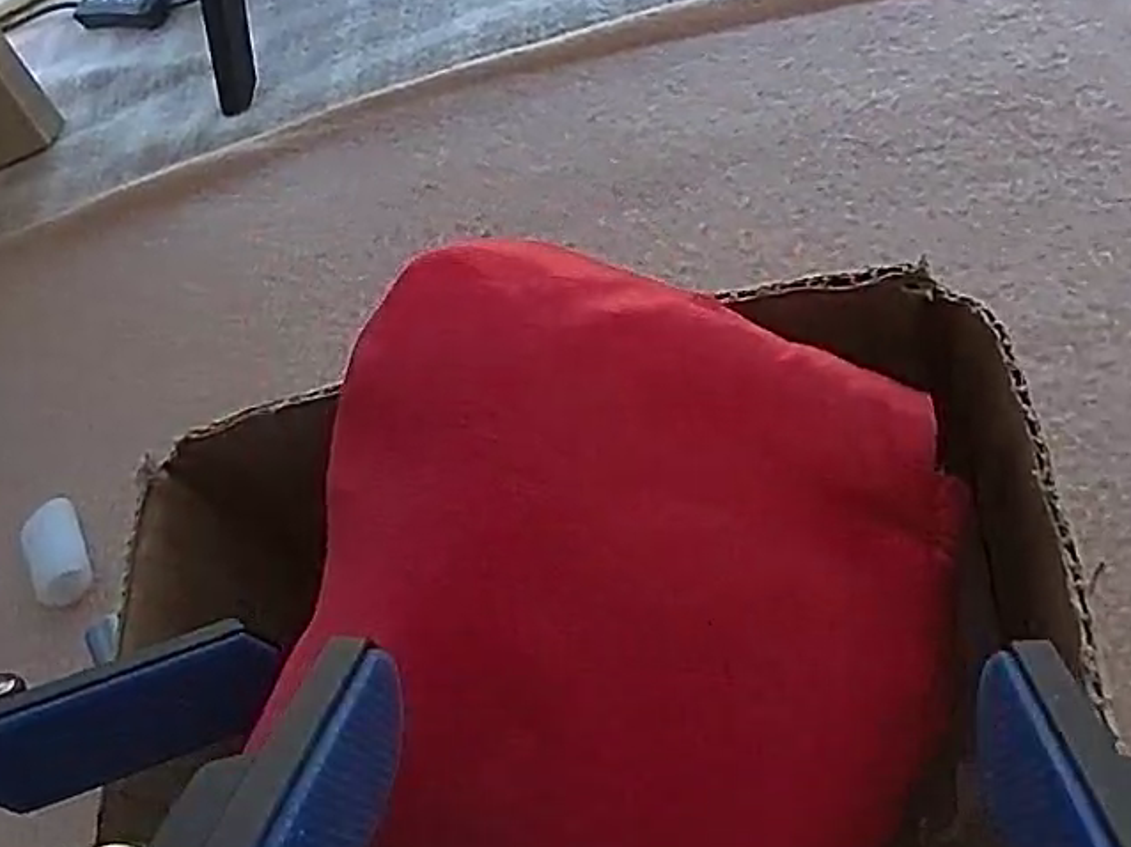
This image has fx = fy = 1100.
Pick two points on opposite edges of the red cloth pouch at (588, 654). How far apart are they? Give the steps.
Real size ≈ 9.4 cm
Edges: (322, 564), (922, 769)
Apparent size = √((922 − 322)² + (769 − 564)²) = 634 px
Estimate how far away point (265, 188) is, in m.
0.337
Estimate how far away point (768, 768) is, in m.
0.144
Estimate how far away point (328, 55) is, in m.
0.367
